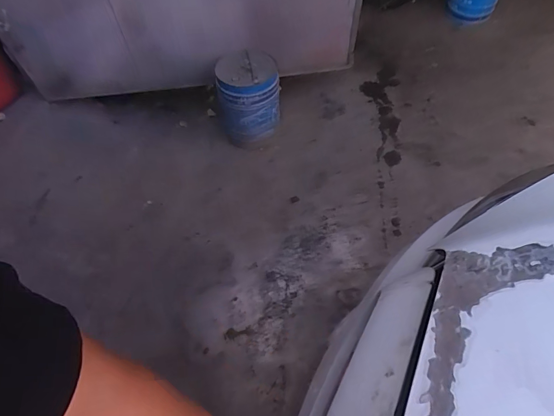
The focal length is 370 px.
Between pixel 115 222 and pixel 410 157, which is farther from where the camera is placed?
pixel 410 157

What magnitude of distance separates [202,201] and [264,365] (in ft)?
2.34

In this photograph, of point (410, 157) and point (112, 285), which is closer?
point (112, 285)

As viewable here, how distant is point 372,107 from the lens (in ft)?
6.01

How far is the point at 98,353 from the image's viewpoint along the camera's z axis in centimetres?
28.7

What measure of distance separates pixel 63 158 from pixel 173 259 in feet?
2.22

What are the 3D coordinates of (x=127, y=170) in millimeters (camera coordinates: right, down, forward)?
(-644, -160, 1577)

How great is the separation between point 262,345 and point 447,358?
93.7 centimetres

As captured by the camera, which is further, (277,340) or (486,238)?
(277,340)

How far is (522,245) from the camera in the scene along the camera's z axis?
46.2 cm

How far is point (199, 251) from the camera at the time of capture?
1.45 meters

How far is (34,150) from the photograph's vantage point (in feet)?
5.28

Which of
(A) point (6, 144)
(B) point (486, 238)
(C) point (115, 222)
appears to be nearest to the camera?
(B) point (486, 238)

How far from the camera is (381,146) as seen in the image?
1.71 metres

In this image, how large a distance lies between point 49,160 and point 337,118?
1317 mm

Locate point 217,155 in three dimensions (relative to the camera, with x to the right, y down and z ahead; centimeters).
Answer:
(-27.3, -24.5, 168.9)

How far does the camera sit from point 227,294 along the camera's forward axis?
1350 mm

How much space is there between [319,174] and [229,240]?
49.5 cm

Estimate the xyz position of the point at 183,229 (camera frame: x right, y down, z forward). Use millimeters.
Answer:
(-382, 85, 1495)

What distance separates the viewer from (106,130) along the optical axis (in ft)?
5.80

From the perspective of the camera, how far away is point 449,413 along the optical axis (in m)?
0.36

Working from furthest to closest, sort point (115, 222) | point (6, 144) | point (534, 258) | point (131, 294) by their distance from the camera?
point (6, 144) > point (115, 222) > point (131, 294) > point (534, 258)

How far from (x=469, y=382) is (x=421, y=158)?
4.731 feet
